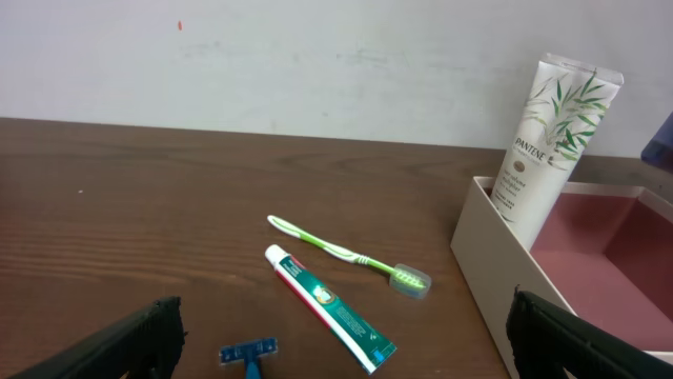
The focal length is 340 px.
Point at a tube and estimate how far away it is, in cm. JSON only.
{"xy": [575, 87], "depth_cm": 24.2}
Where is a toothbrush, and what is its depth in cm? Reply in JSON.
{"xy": [410, 280], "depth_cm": 31.7}
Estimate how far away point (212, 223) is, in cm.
38.7
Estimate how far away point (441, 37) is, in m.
0.53
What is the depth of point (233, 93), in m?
0.57
